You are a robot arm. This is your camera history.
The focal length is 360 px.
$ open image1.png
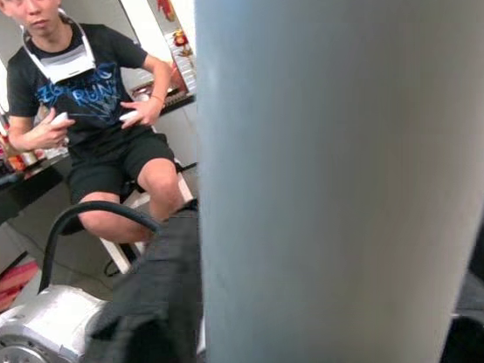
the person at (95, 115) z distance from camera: 1205 mm
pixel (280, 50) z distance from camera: 43 mm
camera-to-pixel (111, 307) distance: 63 mm
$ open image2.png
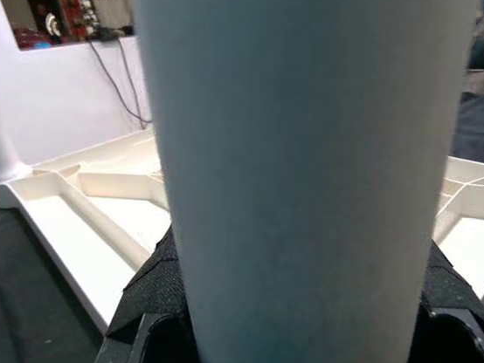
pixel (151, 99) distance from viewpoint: 52 mm
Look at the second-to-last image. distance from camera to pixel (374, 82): 43 mm
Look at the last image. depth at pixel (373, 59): 39 mm
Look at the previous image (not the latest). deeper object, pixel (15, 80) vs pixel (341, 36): pixel (15, 80)
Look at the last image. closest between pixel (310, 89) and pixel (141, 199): pixel (310, 89)
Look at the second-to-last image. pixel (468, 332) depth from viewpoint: 60 mm
